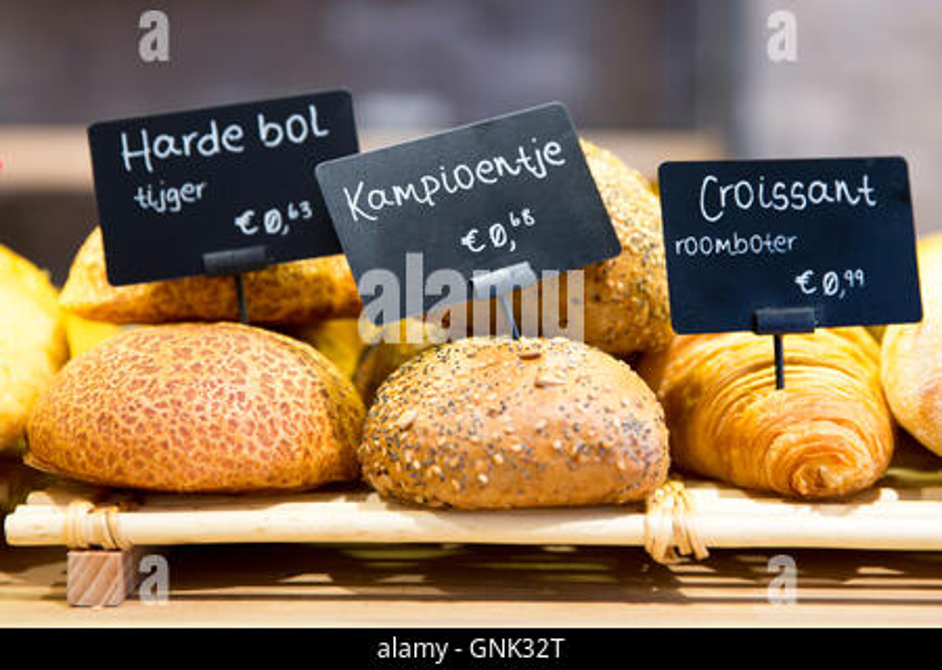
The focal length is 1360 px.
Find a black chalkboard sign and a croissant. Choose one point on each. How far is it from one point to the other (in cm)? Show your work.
Black chalkboard sign: at (467, 208), depth ≈ 44.7 cm
Croissant: at (773, 419), depth ≈ 42.9 cm
Offset across the image ≈ 11.8 cm
Depth offset = 44.7 - 42.9 = 1.8 cm
Distance = sqrt(offset across the image^2 + depth offset^2) = sqrt(11.8^2 + 1.8^2) = 11.9 cm
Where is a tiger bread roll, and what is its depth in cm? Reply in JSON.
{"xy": [199, 415], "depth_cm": 41.4}
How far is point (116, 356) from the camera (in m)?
0.432
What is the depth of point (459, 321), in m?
0.466
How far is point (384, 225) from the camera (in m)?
0.442
